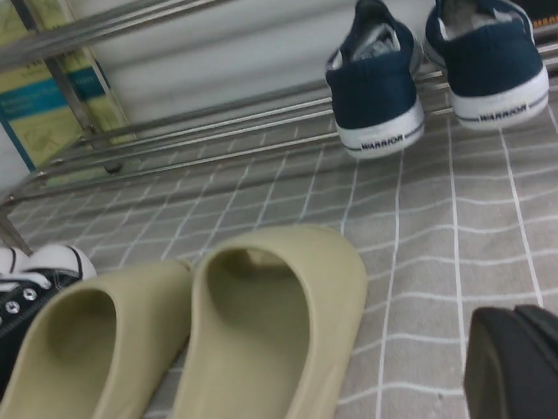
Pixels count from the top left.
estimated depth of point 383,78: 19.0in
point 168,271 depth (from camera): 18.3in
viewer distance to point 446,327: 14.9in
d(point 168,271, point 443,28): 12.9in
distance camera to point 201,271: 15.9in
